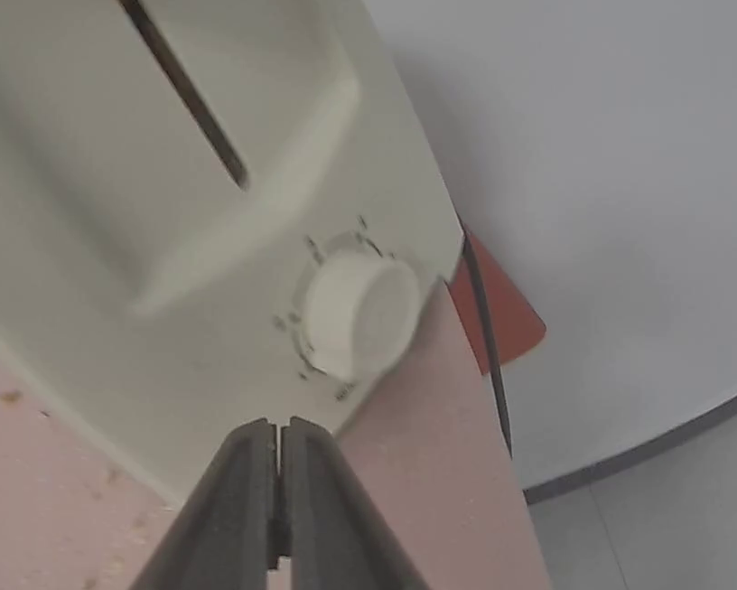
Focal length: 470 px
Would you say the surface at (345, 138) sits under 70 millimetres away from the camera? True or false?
false
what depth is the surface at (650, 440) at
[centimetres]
72.5 centimetres
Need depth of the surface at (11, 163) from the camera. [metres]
0.060 metres
